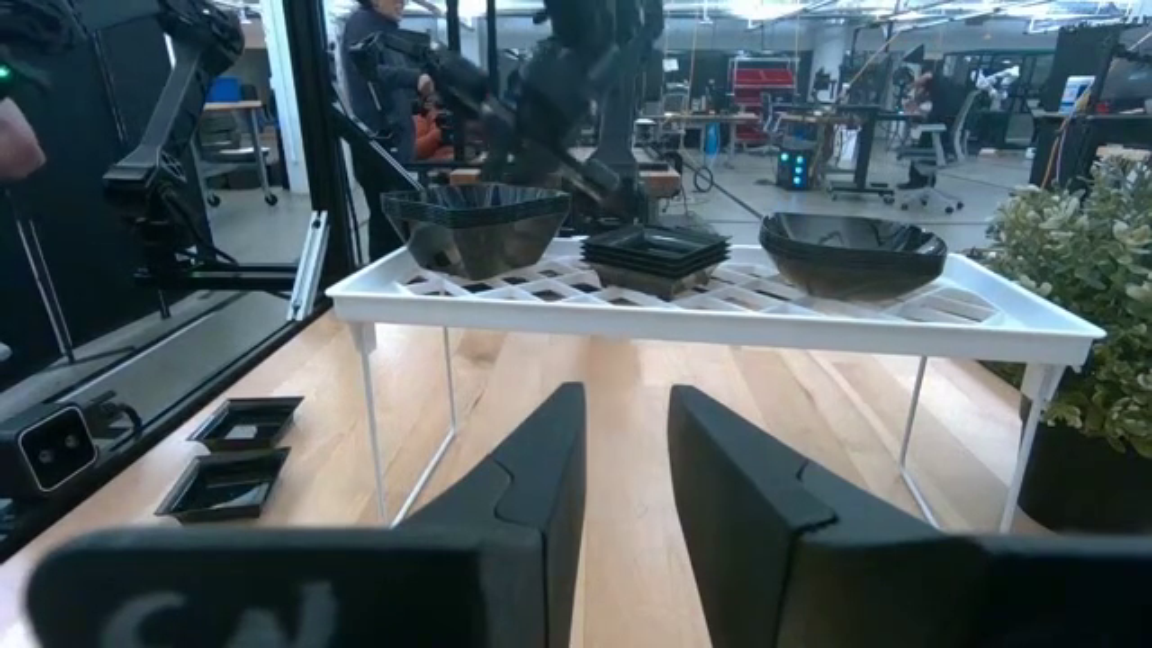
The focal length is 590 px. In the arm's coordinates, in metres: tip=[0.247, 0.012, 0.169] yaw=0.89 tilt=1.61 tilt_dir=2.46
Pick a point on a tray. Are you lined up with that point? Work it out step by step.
Tray: at (659, 251)
Going straight down, the gripper lands: below the image
Error right in the image ~ 0.035 m
Error up in the image ~ 0.235 m
Image right, in the arm's axes = (cos(yaw), sin(yaw)) = (cos(0.89), sin(0.89)) = (0.629, 0.777)
Image up, in the arm's axes = (-sin(yaw), cos(yaw)) = (-0.777, 0.629)
Move = error right * image right + error up * image up = 0.035 * (0.629, 0.777) + 0.235 * (-0.777, 0.629) = (-0.161, 0.175) m
Goal = tip + move = (0.247, 0.012) + (-0.161, 0.175) = (0.086, 0.187) m
Length of the move = sqrt((-0.161)**2 + 0.175**2) = 0.238 m
Lined up (within 0.02 m)? 0.238 >= 0.02, so no
